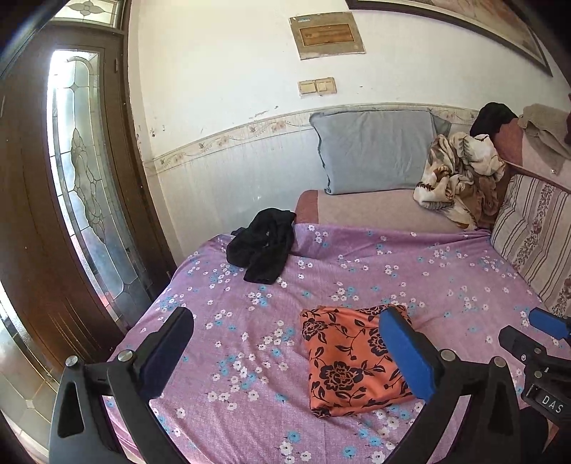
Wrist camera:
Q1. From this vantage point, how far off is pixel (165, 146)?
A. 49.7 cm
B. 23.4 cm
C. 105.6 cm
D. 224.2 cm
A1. C.

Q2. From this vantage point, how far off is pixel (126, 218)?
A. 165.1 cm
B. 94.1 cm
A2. B.

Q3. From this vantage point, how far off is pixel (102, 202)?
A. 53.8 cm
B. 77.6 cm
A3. B.

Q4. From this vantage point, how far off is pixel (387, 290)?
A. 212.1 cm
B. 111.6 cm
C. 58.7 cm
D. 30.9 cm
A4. C.

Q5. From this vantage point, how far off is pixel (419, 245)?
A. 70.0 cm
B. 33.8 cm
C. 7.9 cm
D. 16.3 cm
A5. A.

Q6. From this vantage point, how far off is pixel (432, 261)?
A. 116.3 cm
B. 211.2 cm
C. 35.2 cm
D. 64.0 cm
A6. D.

